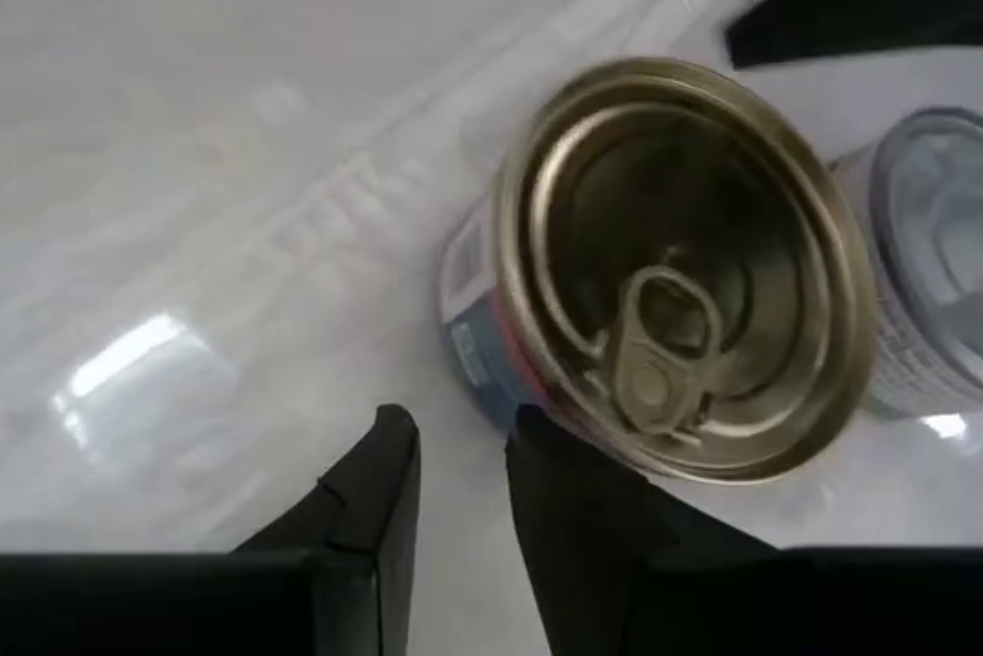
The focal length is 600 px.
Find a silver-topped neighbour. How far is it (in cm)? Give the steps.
Position in the image: (936, 247)
Edges: (909, 116), (909, 416)
Apparent size = 416 − 116 = 300 px
True size ≈ 8.3 cm
Depth = focal length × true size / apparent size = 600 × 8.3 / 300 = 16.6 cm
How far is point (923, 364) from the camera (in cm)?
14.5
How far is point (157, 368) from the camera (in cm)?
12.2
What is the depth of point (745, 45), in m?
0.127
